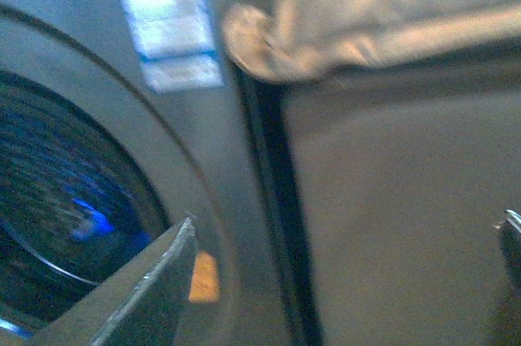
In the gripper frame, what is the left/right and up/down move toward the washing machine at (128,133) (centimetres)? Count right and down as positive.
[-17.1, 10.0]

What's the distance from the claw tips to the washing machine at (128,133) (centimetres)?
30.1

